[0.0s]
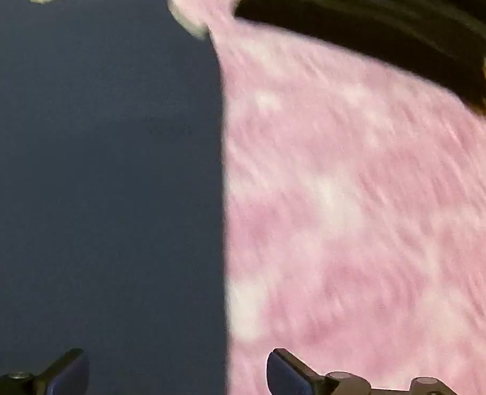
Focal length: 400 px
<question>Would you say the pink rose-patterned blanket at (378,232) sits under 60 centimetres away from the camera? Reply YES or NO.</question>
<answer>YES</answer>
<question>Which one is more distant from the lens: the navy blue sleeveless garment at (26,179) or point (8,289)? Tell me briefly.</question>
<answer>Looks like the navy blue sleeveless garment at (26,179).</answer>
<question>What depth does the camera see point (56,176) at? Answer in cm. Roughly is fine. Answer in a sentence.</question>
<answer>It's roughly 31 centimetres from the lens.</answer>
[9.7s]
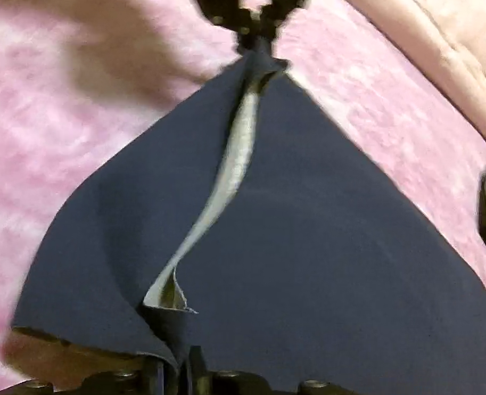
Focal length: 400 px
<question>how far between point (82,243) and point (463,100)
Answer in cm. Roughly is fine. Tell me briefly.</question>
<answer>About 105 centimetres apart.</answer>
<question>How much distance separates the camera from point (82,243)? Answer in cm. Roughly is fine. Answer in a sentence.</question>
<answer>The depth is 14 centimetres.</answer>
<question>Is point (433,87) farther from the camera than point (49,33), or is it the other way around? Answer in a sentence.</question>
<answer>That would be point (433,87).</answer>
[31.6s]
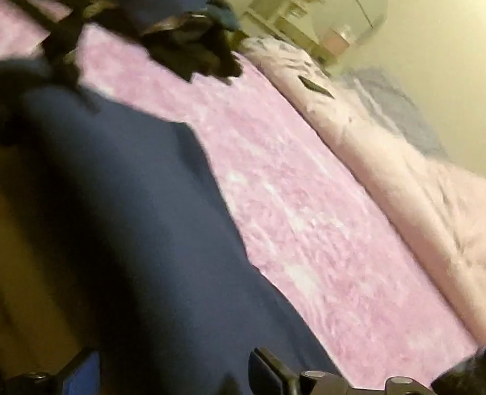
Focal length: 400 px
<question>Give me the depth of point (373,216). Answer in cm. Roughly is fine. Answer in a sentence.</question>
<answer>It's 95 centimetres away.</answer>
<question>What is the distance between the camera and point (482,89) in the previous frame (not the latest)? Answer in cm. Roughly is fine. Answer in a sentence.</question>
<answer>Point (482,89) in the previous frame (not the latest) sits about 91 centimetres away.</answer>
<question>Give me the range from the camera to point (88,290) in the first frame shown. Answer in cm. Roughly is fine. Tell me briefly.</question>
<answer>About 27 centimetres.</answer>
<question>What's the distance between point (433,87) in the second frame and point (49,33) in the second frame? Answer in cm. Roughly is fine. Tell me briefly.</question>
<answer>~93 centimetres</answer>
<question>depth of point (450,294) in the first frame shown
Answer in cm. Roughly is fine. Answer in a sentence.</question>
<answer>It's 33 centimetres away.</answer>
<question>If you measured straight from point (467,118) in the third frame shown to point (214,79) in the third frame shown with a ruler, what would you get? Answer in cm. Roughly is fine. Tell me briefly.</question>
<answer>roughly 158 centimetres</answer>
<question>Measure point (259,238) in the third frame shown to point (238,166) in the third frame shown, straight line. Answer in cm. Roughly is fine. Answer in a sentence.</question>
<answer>They're about 14 centimetres apart.</answer>
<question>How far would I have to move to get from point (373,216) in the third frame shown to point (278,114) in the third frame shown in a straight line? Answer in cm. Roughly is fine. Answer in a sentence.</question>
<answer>My estimate is 34 centimetres.</answer>
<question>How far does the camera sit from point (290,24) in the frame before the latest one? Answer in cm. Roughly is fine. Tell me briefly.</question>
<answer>Close to 52 centimetres.</answer>
